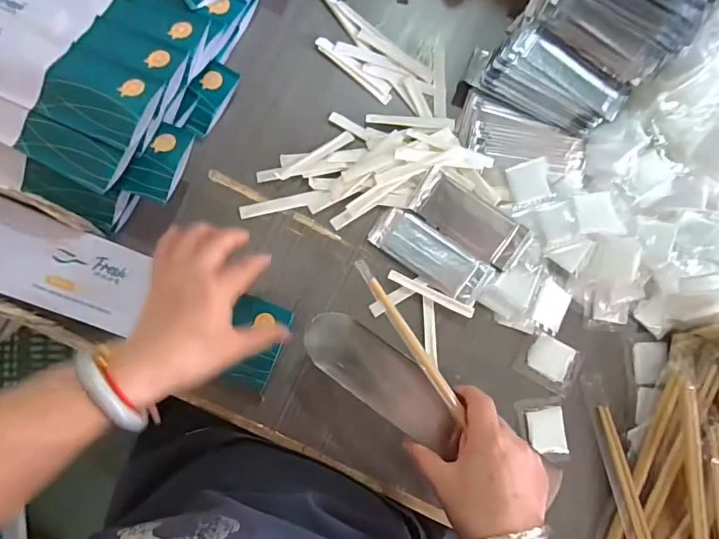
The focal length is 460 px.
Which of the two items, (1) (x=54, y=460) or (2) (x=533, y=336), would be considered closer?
(1) (x=54, y=460)

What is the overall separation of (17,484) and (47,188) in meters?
0.260

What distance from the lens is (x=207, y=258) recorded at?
14.26 inches

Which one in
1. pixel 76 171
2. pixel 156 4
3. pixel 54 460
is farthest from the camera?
pixel 156 4

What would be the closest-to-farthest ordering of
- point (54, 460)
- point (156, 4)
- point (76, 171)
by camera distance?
point (54, 460) < point (76, 171) < point (156, 4)

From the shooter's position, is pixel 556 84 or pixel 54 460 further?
pixel 556 84

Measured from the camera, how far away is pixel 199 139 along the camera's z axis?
17.99 inches

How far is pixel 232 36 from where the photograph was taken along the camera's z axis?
0.459 m

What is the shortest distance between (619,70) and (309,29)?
31.8 cm

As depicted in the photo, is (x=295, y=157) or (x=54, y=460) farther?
(x=295, y=157)

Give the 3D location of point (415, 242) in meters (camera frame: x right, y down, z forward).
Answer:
(0.056, -0.026, 0.464)

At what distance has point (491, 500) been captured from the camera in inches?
12.25

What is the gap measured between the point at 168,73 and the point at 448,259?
0.309m

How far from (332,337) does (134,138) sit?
24.3 centimetres

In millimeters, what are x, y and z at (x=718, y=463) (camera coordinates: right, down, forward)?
(325, 176, 411)

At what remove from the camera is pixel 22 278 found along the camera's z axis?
1.312 feet

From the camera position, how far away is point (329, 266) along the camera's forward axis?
458mm

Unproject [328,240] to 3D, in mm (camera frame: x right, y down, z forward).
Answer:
(-31, -29, 459)

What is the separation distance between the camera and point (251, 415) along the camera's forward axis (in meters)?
0.425

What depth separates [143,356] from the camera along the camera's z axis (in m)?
0.313

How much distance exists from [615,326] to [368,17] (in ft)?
1.370

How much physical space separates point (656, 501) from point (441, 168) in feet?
1.237

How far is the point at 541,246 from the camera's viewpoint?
0.460 m
